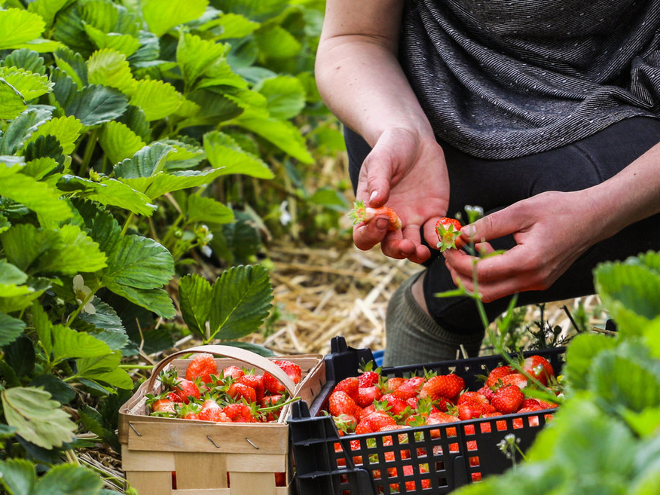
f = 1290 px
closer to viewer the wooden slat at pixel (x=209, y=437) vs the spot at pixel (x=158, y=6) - the wooden slat at pixel (x=209, y=437)
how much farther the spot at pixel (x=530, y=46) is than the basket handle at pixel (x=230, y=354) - 0.22 m
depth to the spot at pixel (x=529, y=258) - 1.23 m
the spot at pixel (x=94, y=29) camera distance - 1.48 m
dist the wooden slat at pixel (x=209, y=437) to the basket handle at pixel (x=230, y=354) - 0.09 m
